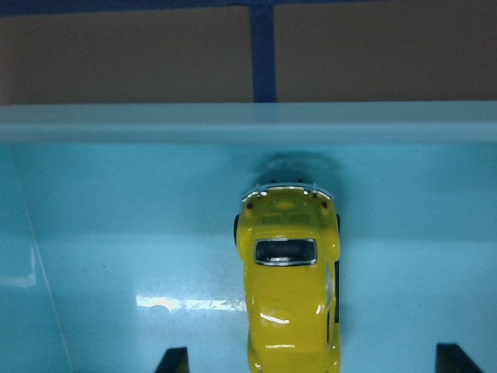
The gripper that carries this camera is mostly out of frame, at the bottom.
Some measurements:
[request] Can you tell how far the car seen at [287, 225] is from the camera?
[reply] 16.5cm
[request] image from the wrist: is it up or down to get on the car seen at [287, 225]
[reply] up
